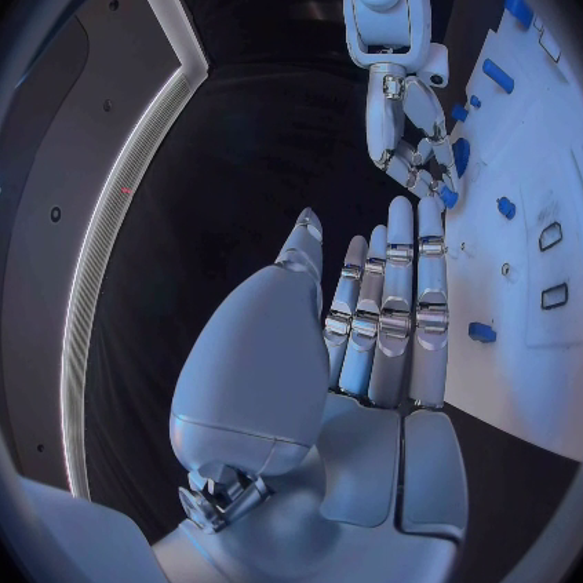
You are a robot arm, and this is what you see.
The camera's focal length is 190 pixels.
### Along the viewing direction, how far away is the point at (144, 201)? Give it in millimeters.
From the lens, the point at (144, 201) is about 857 millimeters away.

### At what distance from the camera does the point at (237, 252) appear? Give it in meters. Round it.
The estimated depth of the point at (237, 252) from the camera is 0.67 meters.

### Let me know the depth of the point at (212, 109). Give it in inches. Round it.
The camera is separated from the point at (212, 109) by 36 inches.

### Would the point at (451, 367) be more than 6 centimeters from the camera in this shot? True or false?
True.

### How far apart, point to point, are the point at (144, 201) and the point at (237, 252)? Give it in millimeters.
Straight-line distance, the point at (144, 201) to the point at (237, 252): 767 millimeters.

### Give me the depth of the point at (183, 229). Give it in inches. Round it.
The camera sees the point at (183, 229) at a depth of 29 inches.

